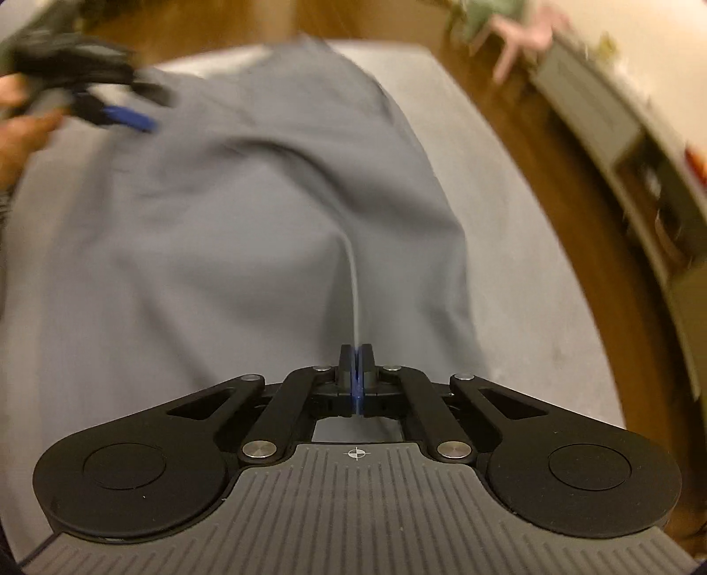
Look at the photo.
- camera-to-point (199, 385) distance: 173 mm
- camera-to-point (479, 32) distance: 1469 mm
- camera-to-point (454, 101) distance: 392 mm
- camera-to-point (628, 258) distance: 1034 mm
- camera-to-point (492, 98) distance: 1346 mm
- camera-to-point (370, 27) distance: 1544 mm
